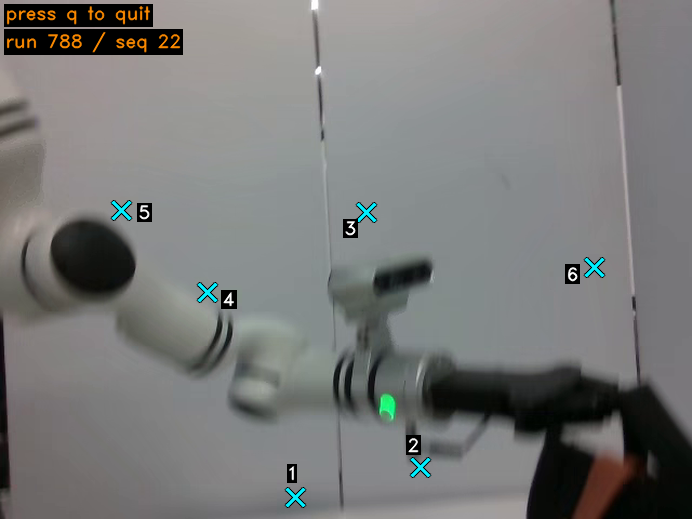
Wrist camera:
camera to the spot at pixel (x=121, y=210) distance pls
85.1 centimetres
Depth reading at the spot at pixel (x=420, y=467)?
90.0 centimetres
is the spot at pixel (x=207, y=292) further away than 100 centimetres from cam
Nope
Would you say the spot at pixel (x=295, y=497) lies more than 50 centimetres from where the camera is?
Yep
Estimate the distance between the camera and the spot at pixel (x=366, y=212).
89.3 centimetres
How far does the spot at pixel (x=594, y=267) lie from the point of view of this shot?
94.2 centimetres
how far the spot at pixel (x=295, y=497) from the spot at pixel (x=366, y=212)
39.3 centimetres
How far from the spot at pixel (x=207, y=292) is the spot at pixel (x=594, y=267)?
54.4 centimetres
